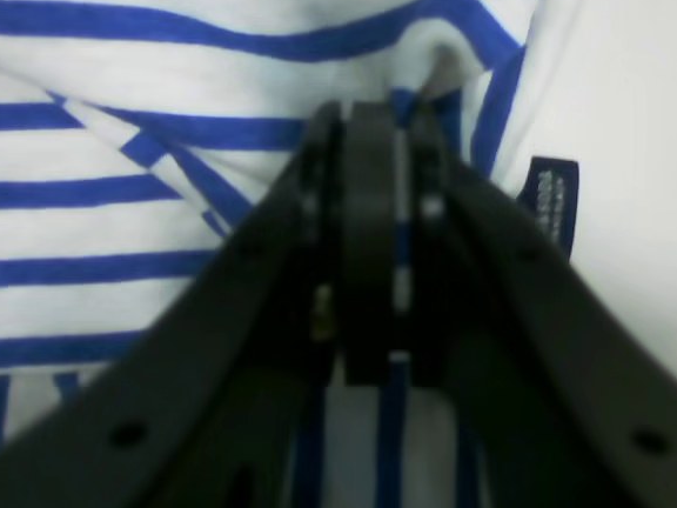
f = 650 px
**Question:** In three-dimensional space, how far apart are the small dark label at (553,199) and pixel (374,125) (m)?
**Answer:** ~0.065m

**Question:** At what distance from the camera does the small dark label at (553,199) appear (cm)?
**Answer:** 14.9cm, roughly.

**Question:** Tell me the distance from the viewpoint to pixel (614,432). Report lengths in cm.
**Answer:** Somewhere near 5.7cm.

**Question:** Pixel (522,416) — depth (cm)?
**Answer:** Around 7.3cm.

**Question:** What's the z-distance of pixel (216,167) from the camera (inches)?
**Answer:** 6.0in or so.

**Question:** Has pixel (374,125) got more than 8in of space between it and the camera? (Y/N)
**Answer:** N

